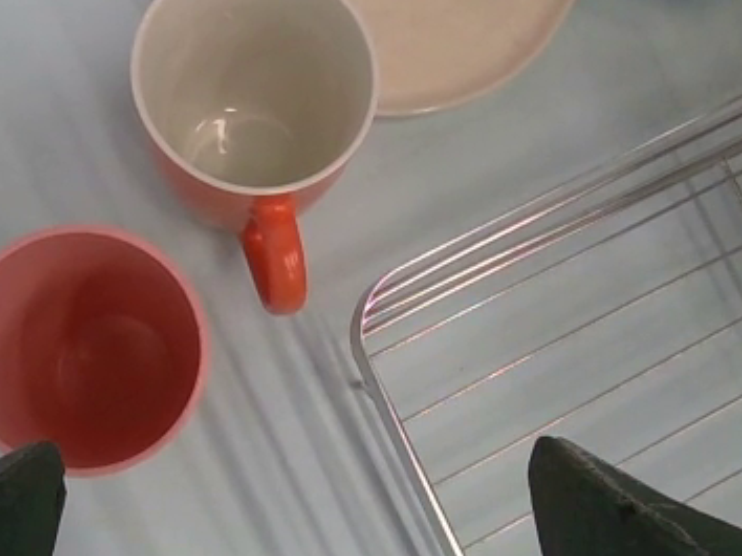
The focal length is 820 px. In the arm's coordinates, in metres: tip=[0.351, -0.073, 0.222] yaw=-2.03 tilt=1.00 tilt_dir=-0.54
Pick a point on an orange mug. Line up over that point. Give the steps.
Orange mug: at (256, 76)
Where the gripper would land: (245, 462)
Offset right in the image ≈ 0.003 m
Offset up in the image ≈ 0.159 m
Image right, in the arm's axes = (cos(yaw), sin(yaw)) = (cos(-2.03), sin(-2.03)) = (-0.443, -0.896)
Image up, in the arm's axes = (-sin(yaw), cos(yaw)) = (0.896, -0.443)
Move = offset right × image right + offset up × image up = 0.003 × (-0.443, -0.896) + 0.159 × (0.896, -0.443) = (0.141, -0.073) m
Goal = tip + move = (0.351, -0.073) + (0.141, -0.073) = (0.492, -0.146) m
Distance to move = √(0.141² + (-0.073)²) = 0.159 m
Lined up already (within 0.02 m)? 0.159 ≥ 0.02, so no
